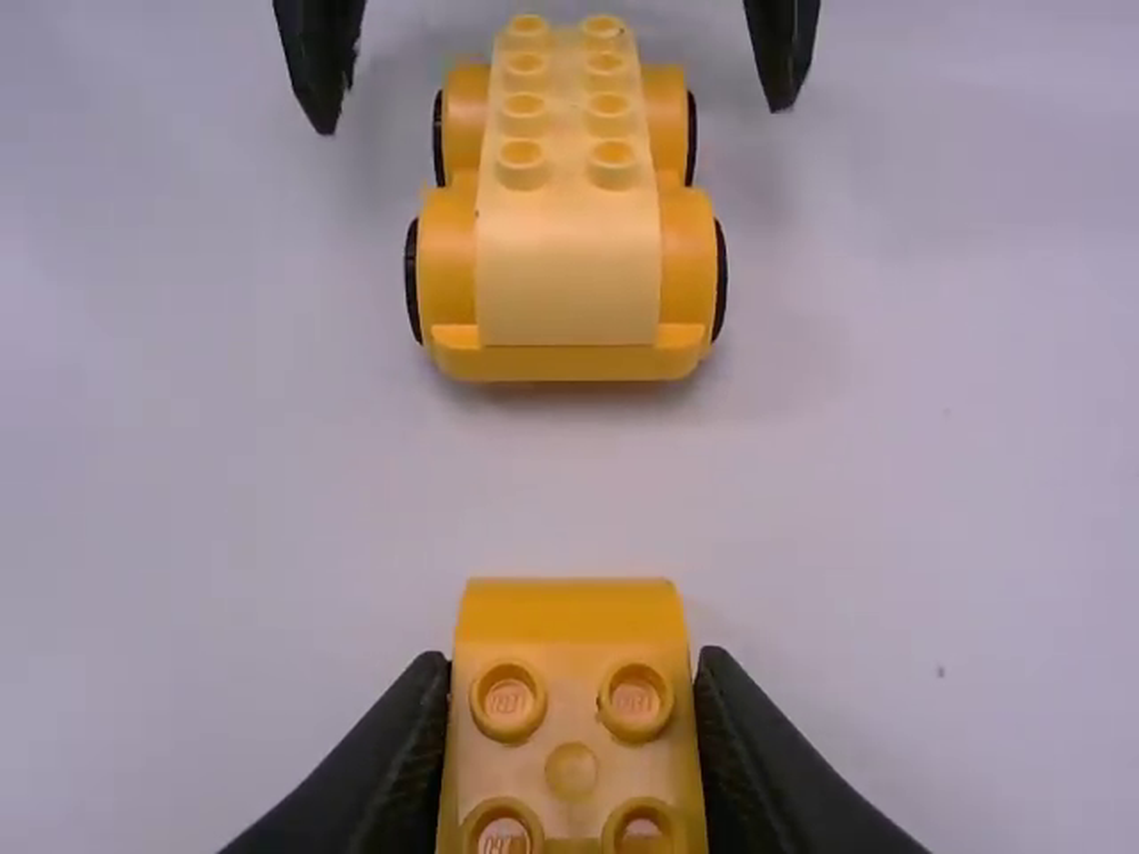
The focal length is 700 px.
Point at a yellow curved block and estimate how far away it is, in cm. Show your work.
Position in the image: (572, 728)
Endpoints: (451, 717), (693, 717)
Size in the image = 693 - 451 = 242 px
Physical size ~ 3.0 cm
Depth = focal length * physical size / size in the image = 700 * 3.0 / 242 = 8.7 cm
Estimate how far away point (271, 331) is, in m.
0.156
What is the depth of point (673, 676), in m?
0.089
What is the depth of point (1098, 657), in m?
0.114
